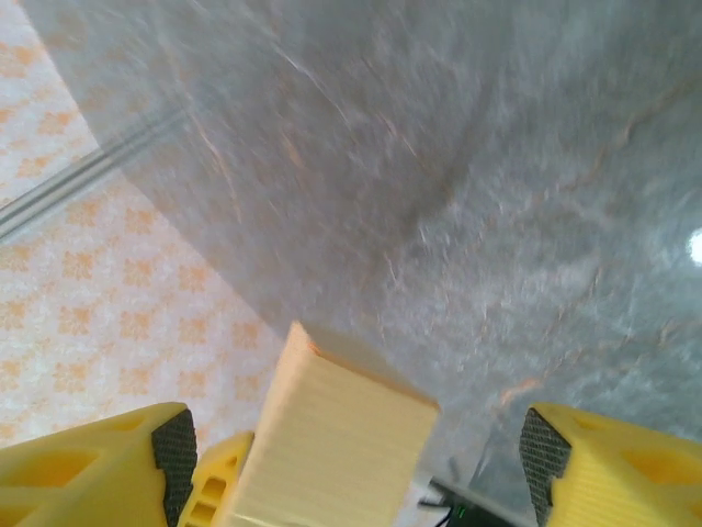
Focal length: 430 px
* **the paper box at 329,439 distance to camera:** 0.11 m
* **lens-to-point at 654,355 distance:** 0.14 m
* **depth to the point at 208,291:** 0.78 m
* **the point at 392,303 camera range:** 0.27 m
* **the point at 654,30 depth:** 0.08 m
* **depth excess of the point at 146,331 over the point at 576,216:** 0.61 m
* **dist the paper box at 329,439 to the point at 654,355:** 0.11 m
